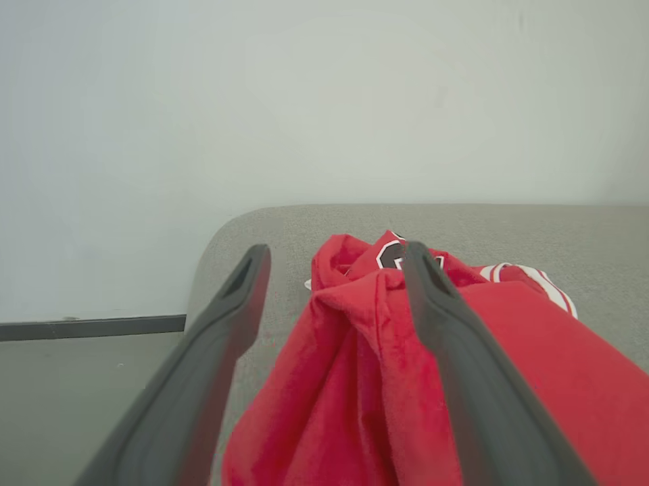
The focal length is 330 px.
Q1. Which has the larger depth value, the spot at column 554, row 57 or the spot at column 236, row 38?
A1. the spot at column 554, row 57

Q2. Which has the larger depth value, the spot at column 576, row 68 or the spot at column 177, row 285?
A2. the spot at column 177, row 285

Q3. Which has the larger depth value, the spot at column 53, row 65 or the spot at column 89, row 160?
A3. the spot at column 89, row 160

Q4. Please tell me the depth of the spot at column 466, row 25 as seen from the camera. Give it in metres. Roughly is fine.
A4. 0.37 m

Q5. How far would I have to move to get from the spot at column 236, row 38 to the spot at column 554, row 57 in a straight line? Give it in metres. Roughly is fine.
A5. 0.39 m

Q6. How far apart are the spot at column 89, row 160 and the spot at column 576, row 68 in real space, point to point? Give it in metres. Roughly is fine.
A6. 0.64 m

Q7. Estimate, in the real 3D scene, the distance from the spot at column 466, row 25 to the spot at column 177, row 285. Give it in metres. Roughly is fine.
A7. 0.59 m

